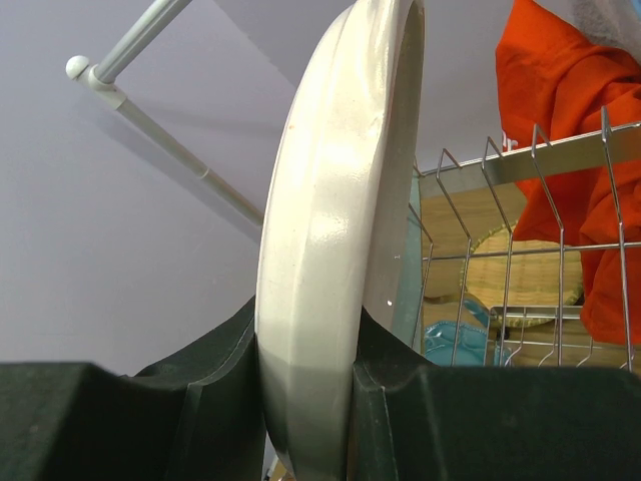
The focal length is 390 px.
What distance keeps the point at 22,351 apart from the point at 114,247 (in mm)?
161

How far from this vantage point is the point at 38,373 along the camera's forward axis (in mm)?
34

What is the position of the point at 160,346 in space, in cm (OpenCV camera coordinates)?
(-24.3, 15.1, 58.3)

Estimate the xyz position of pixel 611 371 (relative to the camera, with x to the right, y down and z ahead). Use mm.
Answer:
(25, 11, 34)

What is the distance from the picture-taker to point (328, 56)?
8.9 cm

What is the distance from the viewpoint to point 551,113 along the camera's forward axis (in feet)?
1.113

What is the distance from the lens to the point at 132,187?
1.813ft

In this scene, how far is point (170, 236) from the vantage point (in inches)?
23.33

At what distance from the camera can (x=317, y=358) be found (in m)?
0.080

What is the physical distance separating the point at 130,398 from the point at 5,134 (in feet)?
1.823

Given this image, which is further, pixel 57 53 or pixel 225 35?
pixel 225 35

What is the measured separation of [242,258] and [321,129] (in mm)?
622

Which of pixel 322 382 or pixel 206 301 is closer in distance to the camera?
pixel 322 382

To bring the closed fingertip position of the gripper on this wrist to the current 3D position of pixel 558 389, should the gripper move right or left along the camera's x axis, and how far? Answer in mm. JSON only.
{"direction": "right", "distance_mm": 26}

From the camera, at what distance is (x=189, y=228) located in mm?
615

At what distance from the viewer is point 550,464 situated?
0.029 meters

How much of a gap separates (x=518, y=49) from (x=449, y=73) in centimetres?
29.3

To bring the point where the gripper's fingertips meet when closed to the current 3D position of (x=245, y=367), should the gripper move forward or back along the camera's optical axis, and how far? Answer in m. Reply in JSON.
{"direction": "back", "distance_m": 0.064}

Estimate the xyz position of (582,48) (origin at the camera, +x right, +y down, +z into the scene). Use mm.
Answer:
(205, -156, 307)

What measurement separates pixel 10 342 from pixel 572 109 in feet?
2.044

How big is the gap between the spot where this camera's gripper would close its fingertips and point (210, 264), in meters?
0.523

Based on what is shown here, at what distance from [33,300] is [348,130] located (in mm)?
536

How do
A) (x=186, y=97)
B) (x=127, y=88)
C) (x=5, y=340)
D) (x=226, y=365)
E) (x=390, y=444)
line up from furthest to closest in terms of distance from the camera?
(x=186, y=97) → (x=127, y=88) → (x=5, y=340) → (x=226, y=365) → (x=390, y=444)

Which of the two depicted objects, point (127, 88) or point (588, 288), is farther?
point (127, 88)

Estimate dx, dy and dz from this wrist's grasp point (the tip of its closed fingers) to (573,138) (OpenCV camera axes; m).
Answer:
(0.151, -0.080, 0.075)

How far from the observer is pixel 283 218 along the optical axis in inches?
3.25

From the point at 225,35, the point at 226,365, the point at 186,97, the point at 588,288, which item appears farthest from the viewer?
the point at 225,35
